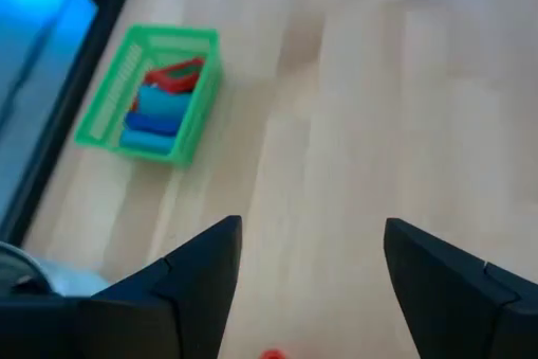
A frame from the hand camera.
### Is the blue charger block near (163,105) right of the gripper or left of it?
left

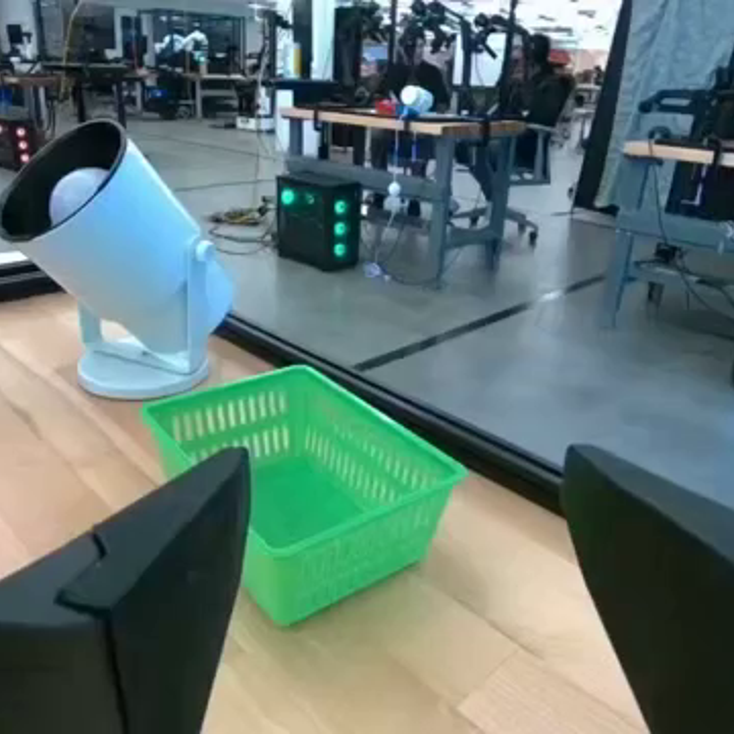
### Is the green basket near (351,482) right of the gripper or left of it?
left

